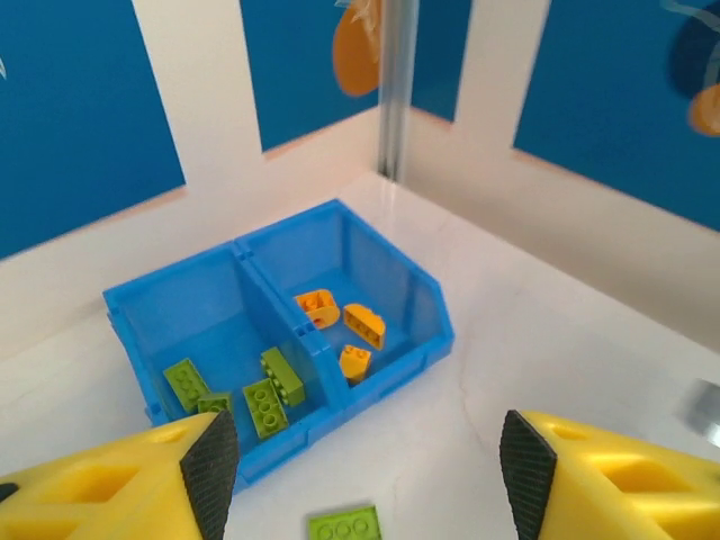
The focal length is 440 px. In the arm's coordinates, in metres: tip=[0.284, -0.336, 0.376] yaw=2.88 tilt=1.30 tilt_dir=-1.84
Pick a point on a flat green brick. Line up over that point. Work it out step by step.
Flat green brick: pixel (345, 524)
Where the gripper would land: below the image
Gap right in the image ≈ -0.015 m
Gap up in the image ≈ 0.102 m
Image right, in the arm's axes = (cos(yaw), sin(yaw)) = (cos(2.88), sin(2.88)) = (-0.966, 0.259)
Image up, in the arm's axes = (-sin(yaw), cos(yaw)) = (-0.259, -0.966)
Move = gap right * image right + gap up * image up = -0.015 * (-0.966, 0.259) + 0.102 * (-0.259, -0.966) = (-0.012, -0.102) m
Goal = tip + move = (0.284, -0.336) + (-0.012, -0.102) = (0.272, -0.438) m
Distance to move = sqrt((-0.012)^2 + (-0.102)^2) = 0.103 m
Lined up before moving (within 0.02 m)? 0.103 >= 0.02, so no
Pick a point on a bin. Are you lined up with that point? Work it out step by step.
Bin: pixel (433, 316)
Where the gripper would land: below the image
Gap right in the image ≈ 0.081 m
Gap up in the image ≈ 0.296 m
Image right, in the arm's axes = (cos(yaw), sin(yaw)) = (cos(2.88), sin(2.88)) = (-0.966, 0.259)
Image up, in the arm's axes = (-sin(yaw), cos(yaw)) = (-0.259, -0.966)
Move = gap right * image right + gap up * image up = 0.081 * (-0.966, 0.259) + 0.296 * (-0.259, -0.966) = (-0.155, -0.265) m
Goal = tip + move = (0.284, -0.336) + (-0.155, -0.265) = (0.129, -0.601) m
Distance to move = sqrt((-0.155)^2 + (-0.265)^2) = 0.307 m
Lined up (within 0.02 m)? 0.307 >= 0.02, so no
